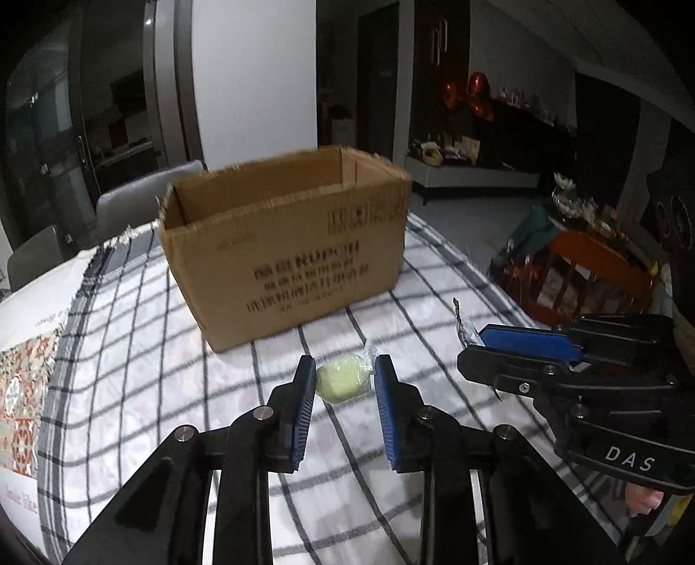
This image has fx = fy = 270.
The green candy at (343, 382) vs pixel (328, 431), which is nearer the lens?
The green candy at (343, 382).
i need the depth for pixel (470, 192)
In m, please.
About 2.474 m from the camera.
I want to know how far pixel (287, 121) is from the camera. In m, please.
Depth: 1.119 m.
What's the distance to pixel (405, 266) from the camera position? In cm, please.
37.9 cm, roughly.
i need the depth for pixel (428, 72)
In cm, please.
168.5 cm or so.
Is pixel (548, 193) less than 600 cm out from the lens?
Yes.
